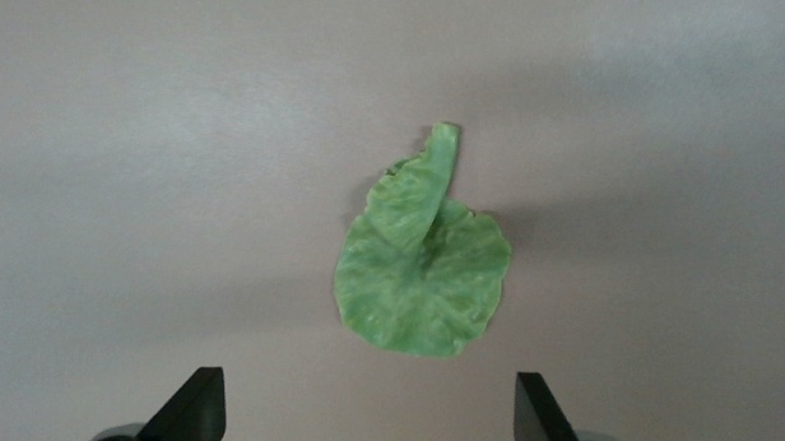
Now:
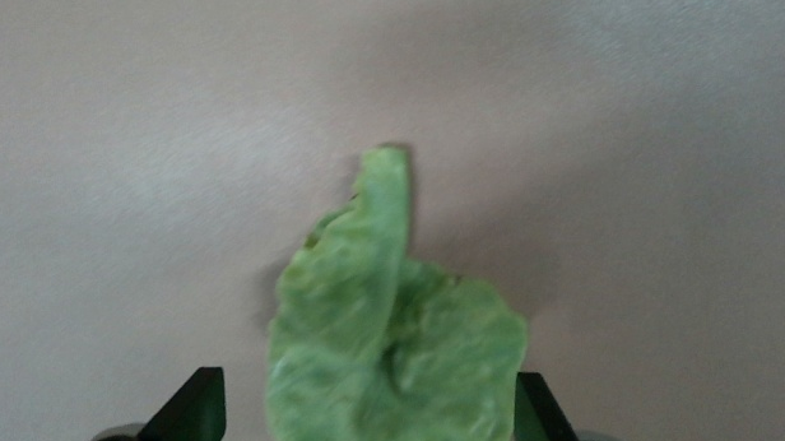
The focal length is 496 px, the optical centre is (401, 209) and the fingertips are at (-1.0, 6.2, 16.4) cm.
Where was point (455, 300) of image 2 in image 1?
[471, 226]
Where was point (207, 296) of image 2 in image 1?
[314, 197]
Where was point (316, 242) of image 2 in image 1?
[394, 173]
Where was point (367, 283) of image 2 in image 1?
[421, 204]
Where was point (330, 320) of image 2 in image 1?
[394, 222]
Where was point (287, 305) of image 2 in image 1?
[370, 207]
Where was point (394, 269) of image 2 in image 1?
[438, 199]
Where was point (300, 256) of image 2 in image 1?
[384, 179]
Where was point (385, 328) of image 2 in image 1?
[424, 236]
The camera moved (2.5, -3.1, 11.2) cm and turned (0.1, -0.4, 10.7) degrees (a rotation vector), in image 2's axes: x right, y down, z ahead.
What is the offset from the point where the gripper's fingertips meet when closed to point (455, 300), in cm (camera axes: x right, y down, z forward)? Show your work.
Match in image 1: (471, 226)
Lens distortion: small
With the camera's turn undone = (471, 226) rotated by (-0.1, 0.4, -10.7) degrees = (477, 213)
Parallax in y = 213 - 300 = -87 px
Pixels from centre = 213 - 209 = 4 px
Depth = (focal length · move down - pixels from centre · move ahead) / parallax = (496 · (-3.1) - 4 · 11.2) / (-87) = (-1537.6 - 44.8) / (-87) = -1582.4 / (-87) = 18.2 cm
Right of the camera = (x - centre x) · depth / focal length = (455 - 401) · 18.2 / 496 = 2.0 cm
Down from the camera = (y - centre y) · depth / focal length = (300 - 209) · 18.2 / 496 = 3.3 cm
Offset = (right, down, depth) - fingertips = (2.0, 3.3, 18.2) - (-1.0, 6.2, 16.4) = (3.0, -2.9, 1.8) cm
Is that point where the fingertips would close? no
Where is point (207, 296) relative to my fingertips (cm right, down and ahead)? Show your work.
Match in image 1: (314, 197)
Lens distortion: small
With the camera's turn undone = (314, 197) rotated by (-0.1, 0.4, -10.7) degrees = (317, 214)
Parallax in x = 317 - 207 = 110 px
Pixels from centre = 317 - 401 = -84 px
Depth = (focal length · move right - pixels from centre · move ahead) / parallax = (496 · 2.5 - (-84) · 11.2) / 110 = (1240 - (-940.8)) / 110 = 2180.8 / 110 = 19.8 cm
Right of the camera = (x - centre x) · depth / focal length = (207 - 401) · 19.8 / 496 = -7.7 cm
Down from the camera = (y - centre y) · depth / focal length = (296 - 209) · 19.8 / 496 = 3.5 cm
Offset = (right, down, depth) - fingertips = (-7.7, 3.5, 19.8) - (-1.0, 6.2, 16.4) = (-6.7, -2.7, 3.4) cm
Is that point where the fingertips would close? no
